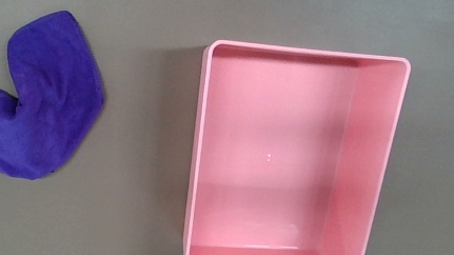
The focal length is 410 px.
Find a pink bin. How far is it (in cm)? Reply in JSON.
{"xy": [293, 133], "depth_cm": 58.8}
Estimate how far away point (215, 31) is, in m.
0.543
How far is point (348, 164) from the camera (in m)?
0.583
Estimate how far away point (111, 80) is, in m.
0.553
